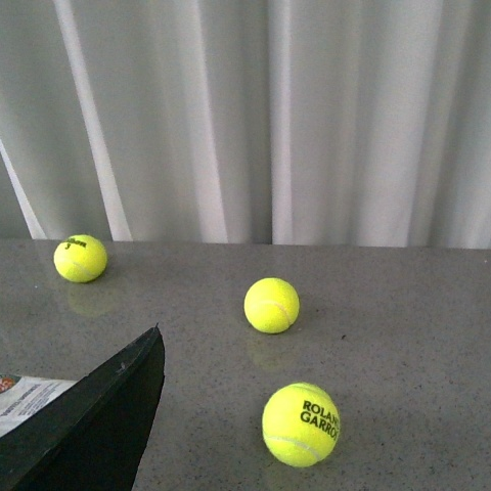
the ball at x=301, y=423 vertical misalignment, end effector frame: 0.22 m down.
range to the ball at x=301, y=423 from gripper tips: 0.26 m.
